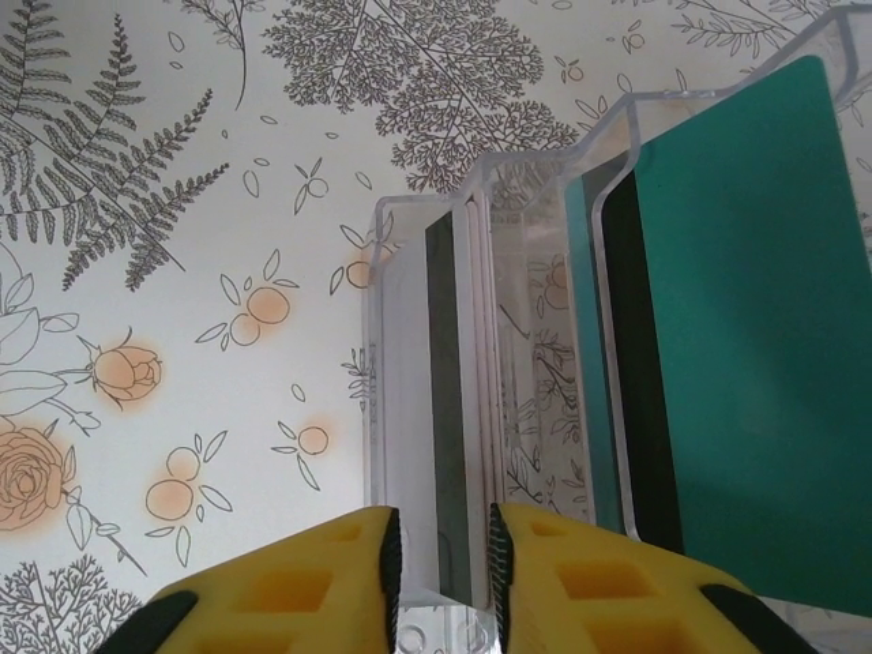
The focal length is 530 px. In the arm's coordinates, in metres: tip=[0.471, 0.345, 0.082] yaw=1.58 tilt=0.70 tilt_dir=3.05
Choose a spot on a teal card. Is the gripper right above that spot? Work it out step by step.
Teal card: at (735, 327)
Where the gripper would land: (438, 520)
Gap right in the image ≈ 0.046 m
Gap up in the image ≈ 0.033 m
Image right, in the arm's axes = (cos(yaw), sin(yaw)) = (cos(1.58), sin(1.58)) = (-0.009, 1.000)
Image up, in the arm's axes = (-sin(yaw), cos(yaw)) = (-1.000, -0.009)
Move = gap right × image right + gap up × image up = 0.046 × (-0.009, 1.000) + 0.033 × (-1.000, -0.009) = (-0.033, 0.046) m
New position = tip + move = (0.471, 0.345) + (-0.033, 0.046) = (0.438, 0.391) m
Length of the move = √((-0.033)² + 0.046²) = 0.057 m
Lined up (within 0.02 m)? 0.057 ≥ 0.02, so no
